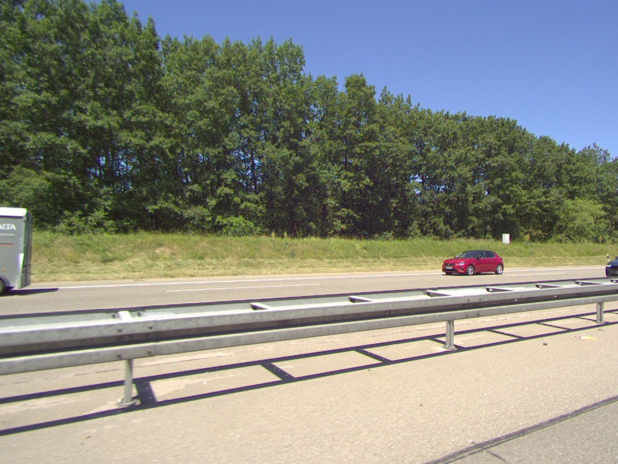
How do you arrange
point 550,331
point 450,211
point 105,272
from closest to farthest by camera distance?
point 550,331 → point 105,272 → point 450,211

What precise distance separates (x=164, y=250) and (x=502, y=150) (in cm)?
4930

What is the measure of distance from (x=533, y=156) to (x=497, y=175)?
11.3 m

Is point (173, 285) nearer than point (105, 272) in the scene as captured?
Yes

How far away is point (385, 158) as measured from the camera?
44.9 meters

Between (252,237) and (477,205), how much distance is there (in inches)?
1740

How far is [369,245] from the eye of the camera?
3117 cm

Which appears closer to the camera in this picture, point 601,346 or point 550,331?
point 601,346

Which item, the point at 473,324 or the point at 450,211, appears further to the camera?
the point at 450,211

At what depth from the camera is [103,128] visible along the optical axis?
1228 inches

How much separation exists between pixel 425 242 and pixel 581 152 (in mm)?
60601

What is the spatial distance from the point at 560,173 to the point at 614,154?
23458mm

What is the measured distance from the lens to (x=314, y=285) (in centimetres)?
1415

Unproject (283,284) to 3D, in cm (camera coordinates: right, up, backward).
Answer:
(-93, -184, -1464)

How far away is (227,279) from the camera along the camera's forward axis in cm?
1768

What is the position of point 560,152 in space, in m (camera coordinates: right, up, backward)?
(40.70, 12.44, -63.36)

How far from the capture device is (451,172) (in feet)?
161

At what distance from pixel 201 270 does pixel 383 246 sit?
15.3 meters

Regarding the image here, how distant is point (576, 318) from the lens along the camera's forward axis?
7.36m

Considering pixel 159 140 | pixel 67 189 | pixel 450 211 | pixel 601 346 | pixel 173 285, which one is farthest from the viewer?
pixel 450 211

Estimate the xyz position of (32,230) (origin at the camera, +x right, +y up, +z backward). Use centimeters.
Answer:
(-877, 4, -1311)

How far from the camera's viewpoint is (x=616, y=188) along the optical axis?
77103 millimetres

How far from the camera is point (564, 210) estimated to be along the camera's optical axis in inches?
2379
